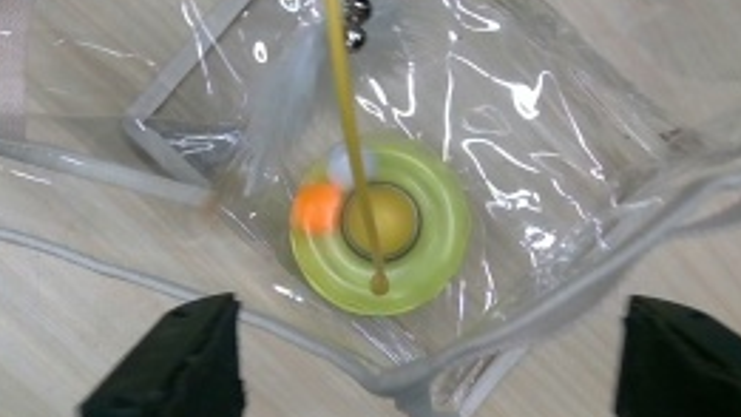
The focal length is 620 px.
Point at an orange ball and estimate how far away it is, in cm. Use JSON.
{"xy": [316, 205], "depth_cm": 29.7}
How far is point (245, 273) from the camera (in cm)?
34.0
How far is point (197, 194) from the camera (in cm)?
30.3
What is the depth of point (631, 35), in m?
0.358
